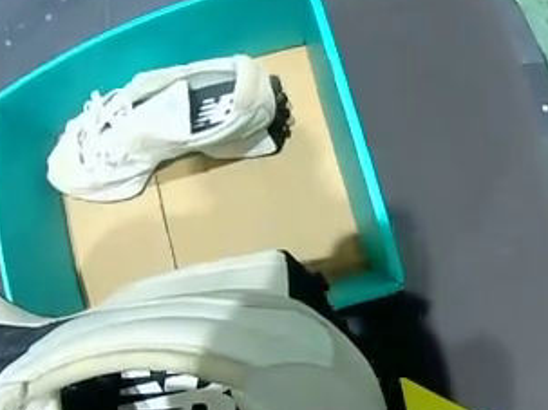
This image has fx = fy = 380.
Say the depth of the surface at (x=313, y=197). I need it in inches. 16.6 inches.
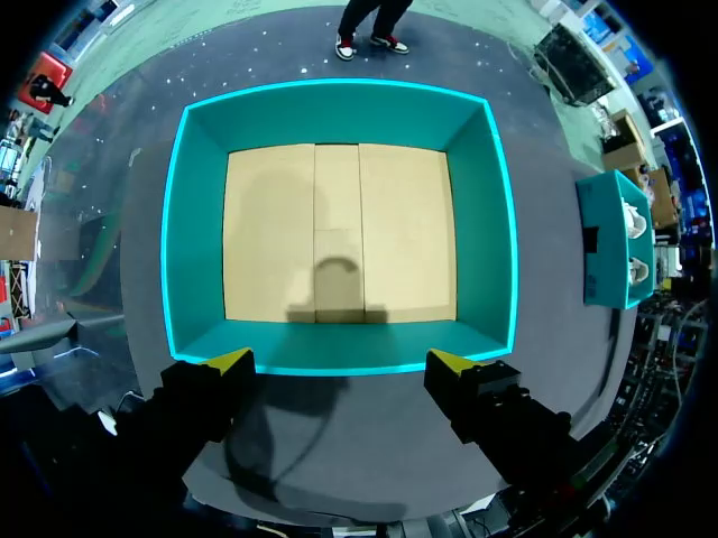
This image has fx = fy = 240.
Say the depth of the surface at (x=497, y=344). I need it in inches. 8.7 inches.
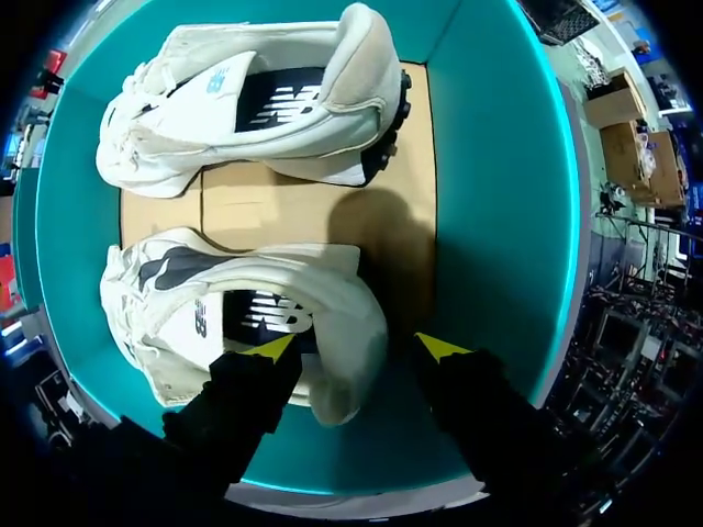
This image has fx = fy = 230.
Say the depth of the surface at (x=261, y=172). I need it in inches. 6.9 inches.
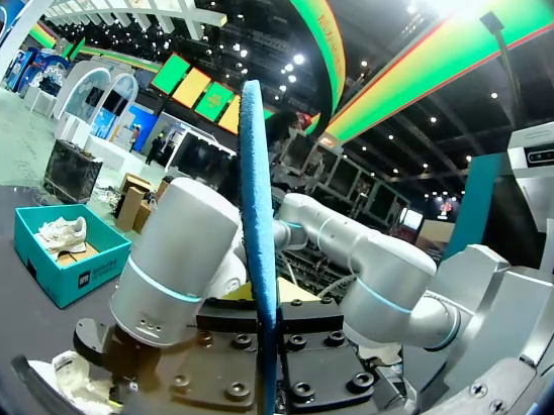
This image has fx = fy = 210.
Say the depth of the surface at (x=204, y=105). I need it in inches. 242.1 inches.
